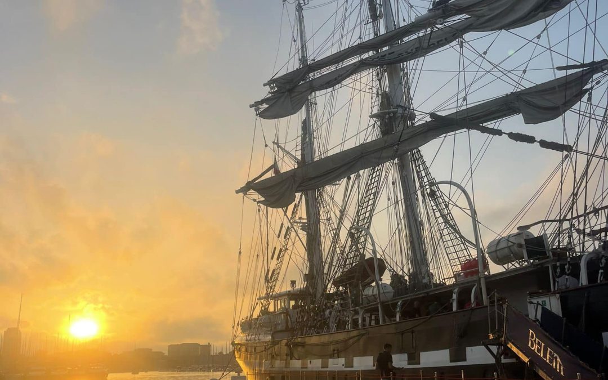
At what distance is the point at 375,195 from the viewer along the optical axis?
21.2 m

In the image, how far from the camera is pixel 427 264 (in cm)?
2048

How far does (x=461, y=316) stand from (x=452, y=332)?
1.72 feet

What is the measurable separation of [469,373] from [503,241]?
3.45 m

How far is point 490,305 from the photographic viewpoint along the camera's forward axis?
11.3 meters

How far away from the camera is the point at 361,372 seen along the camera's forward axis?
50.7 feet

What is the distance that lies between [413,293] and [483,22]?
1028 centimetres

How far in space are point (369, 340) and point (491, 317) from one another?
4800 mm

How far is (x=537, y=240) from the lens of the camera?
12516 millimetres

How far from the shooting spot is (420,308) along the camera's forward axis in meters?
15.4

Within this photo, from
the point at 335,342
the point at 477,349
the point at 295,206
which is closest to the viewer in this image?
the point at 477,349

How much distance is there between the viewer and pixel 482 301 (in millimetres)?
13219

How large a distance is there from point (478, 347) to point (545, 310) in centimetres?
224

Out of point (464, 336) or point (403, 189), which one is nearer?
point (464, 336)

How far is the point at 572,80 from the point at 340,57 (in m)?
10.8

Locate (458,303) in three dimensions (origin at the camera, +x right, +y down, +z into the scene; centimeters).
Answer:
(450, 329, 1502)

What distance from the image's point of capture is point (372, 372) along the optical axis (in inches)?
591

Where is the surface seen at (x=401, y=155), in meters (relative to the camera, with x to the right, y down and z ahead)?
(4.12, -1.48, 21.86)

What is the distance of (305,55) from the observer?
36031mm

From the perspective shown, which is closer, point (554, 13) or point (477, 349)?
point (477, 349)

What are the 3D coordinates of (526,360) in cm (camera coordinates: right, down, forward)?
(394, 301, 913)

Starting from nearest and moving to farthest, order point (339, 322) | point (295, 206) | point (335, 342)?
point (335, 342) → point (339, 322) → point (295, 206)

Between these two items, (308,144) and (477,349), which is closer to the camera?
(477,349)
